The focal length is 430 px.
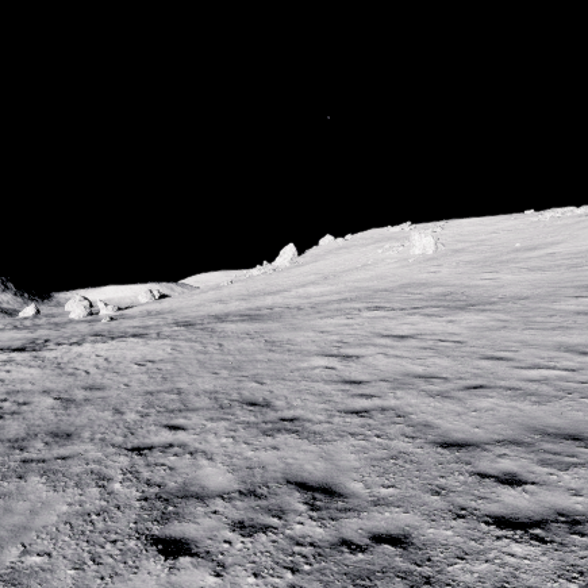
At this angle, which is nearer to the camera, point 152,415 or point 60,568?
point 60,568

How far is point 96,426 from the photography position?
8873mm

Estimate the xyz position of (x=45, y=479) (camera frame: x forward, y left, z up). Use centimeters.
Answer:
(640, 393, -293)

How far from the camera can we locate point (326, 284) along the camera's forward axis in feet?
136

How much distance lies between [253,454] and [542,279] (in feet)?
77.5

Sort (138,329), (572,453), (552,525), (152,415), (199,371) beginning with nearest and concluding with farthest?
(552,525)
(572,453)
(152,415)
(199,371)
(138,329)

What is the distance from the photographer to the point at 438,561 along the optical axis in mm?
4044

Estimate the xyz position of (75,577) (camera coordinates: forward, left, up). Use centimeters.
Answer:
(401, 218, -283)

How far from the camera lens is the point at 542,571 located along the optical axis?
3.86 metres

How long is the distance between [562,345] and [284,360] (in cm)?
784

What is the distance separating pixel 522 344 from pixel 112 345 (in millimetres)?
18038

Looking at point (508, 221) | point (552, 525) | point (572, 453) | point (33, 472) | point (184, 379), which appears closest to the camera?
point (552, 525)

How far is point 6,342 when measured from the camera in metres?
30.8

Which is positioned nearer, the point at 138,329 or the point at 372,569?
the point at 372,569

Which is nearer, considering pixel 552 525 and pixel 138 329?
pixel 552 525

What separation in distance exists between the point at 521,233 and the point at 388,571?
151 ft

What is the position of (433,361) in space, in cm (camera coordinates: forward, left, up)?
(1198, -372, -188)

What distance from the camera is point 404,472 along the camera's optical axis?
590 cm

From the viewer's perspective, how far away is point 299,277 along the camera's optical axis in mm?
49444

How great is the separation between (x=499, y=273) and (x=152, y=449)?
90.4 ft

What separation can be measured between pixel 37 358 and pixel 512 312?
20985mm

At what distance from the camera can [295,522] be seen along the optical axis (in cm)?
483

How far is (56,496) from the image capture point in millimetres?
5785
